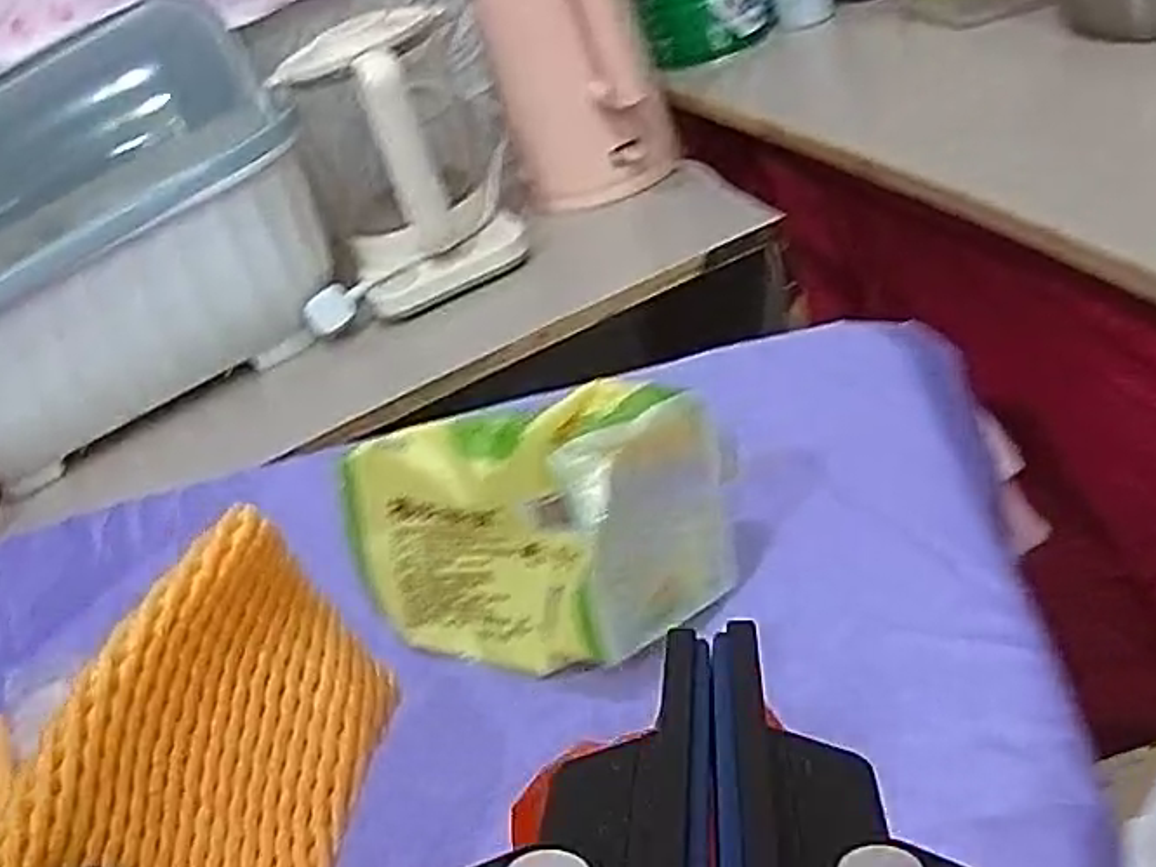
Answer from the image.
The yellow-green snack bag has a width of 102 millimetres.
